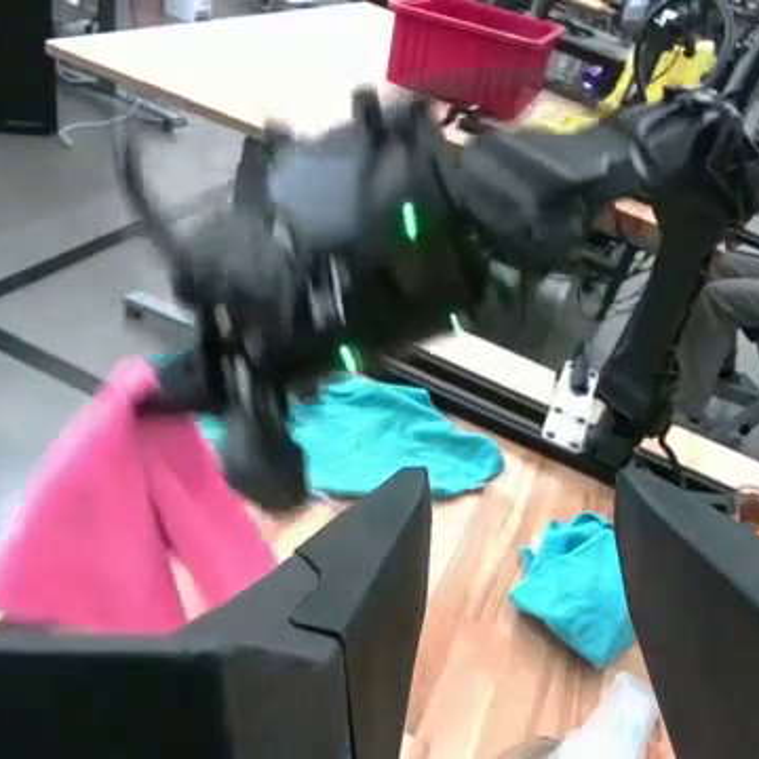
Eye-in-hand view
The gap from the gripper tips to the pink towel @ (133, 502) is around 343 millimeters.
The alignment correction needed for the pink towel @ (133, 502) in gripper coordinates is 201 millimeters left and 139 millimeters down.
